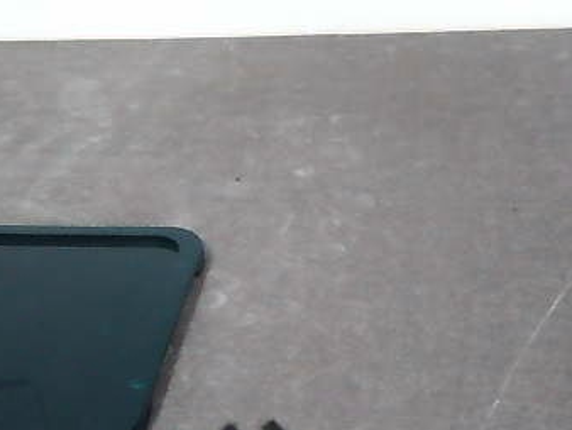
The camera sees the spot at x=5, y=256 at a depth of 39.1 centimetres.
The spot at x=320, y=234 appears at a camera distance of 40.6 centimetres.
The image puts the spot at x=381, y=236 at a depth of 40.2 centimetres.
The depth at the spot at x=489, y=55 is 64.4 centimetres.
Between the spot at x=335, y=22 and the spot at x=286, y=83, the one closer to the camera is the spot at x=286, y=83.
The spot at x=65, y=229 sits 40.8 centimetres from the camera.
